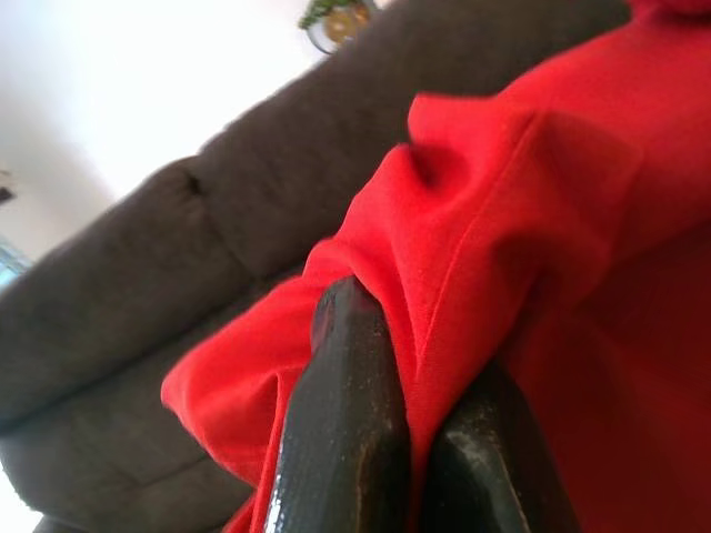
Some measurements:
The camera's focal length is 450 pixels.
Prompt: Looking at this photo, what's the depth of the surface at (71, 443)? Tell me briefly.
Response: The surface at (71, 443) sits about 80.7 centimeters away.

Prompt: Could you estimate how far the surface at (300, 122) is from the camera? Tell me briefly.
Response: About 51.5 centimeters from the camera.

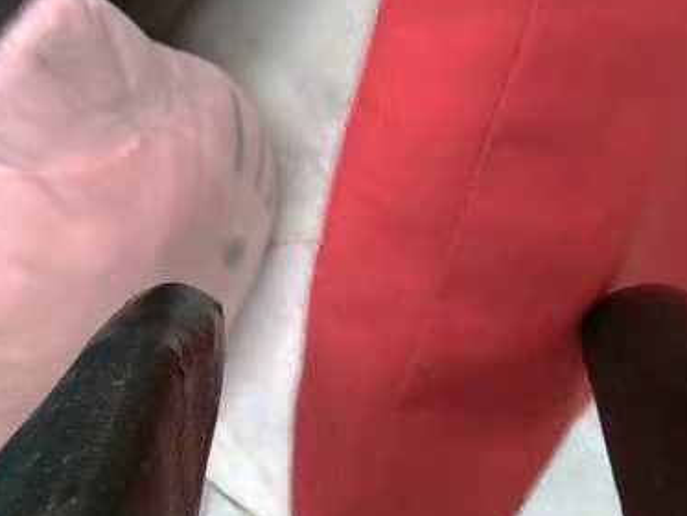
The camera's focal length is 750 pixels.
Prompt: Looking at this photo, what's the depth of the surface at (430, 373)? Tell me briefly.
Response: The surface at (430, 373) sits about 9.4 centimeters away.

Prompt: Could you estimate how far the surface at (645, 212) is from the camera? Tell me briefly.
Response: About 9.1 centimeters from the camera.

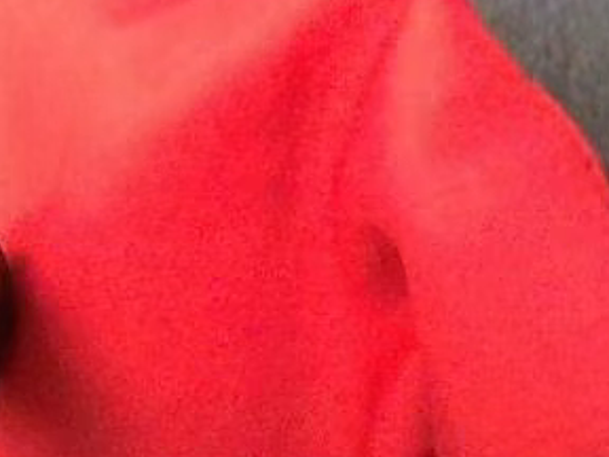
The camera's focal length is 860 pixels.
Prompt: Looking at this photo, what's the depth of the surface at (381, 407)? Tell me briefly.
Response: The surface at (381, 407) sits about 8.1 centimeters away.

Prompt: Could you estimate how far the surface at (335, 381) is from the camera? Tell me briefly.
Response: About 8.5 centimeters from the camera.

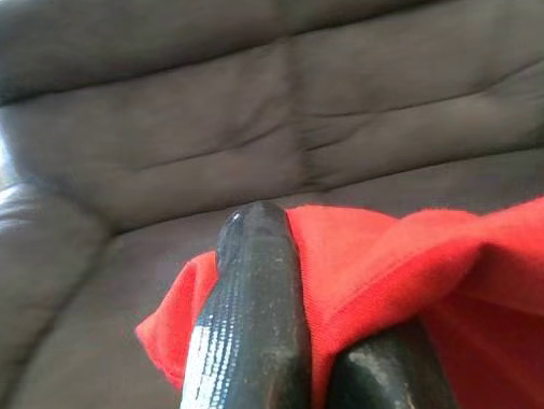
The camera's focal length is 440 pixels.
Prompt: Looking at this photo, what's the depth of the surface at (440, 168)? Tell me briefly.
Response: The surface at (440, 168) sits about 85.7 centimeters away.

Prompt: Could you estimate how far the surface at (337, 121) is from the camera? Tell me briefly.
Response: About 88.3 centimeters from the camera.

